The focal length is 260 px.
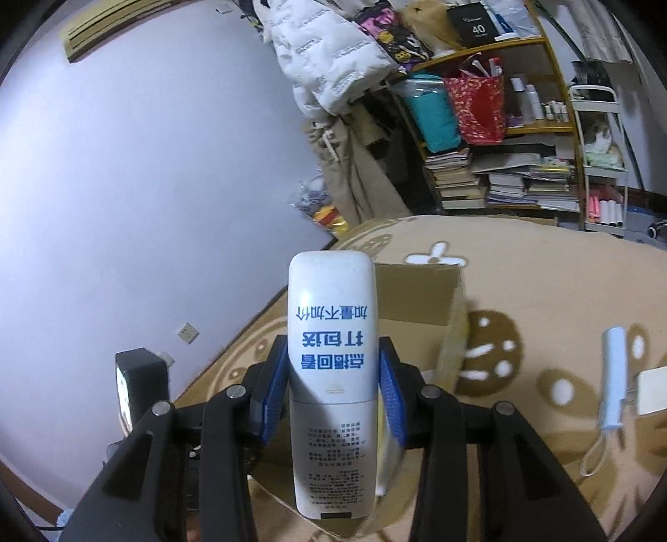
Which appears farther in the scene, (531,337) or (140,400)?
(531,337)

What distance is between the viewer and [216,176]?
1078mm

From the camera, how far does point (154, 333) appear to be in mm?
1025

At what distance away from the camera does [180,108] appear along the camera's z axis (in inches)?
34.73

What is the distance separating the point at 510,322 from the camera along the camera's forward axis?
251mm

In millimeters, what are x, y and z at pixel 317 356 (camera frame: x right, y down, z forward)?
(-6, 30, 95)

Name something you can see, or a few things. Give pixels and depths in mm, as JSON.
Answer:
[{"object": "box", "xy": [421, 300], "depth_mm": 285}, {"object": "white remote control", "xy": [333, 355], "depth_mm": 95}]

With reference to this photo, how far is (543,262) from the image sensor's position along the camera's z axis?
27.3 cm

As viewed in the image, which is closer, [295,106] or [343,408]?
[343,408]

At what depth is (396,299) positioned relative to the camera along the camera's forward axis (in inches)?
12.14

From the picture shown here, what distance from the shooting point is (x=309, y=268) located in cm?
10.7

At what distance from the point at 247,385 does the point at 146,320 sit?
50.33 inches

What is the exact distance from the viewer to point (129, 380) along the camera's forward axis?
99 millimetres

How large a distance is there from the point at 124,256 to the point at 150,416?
48.76 inches

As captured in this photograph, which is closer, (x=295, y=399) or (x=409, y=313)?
(x=295, y=399)

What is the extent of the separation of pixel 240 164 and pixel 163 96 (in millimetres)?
581

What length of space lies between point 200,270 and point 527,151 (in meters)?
1.528

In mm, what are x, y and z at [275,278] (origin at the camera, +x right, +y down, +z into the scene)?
(-298, 7, 1346)
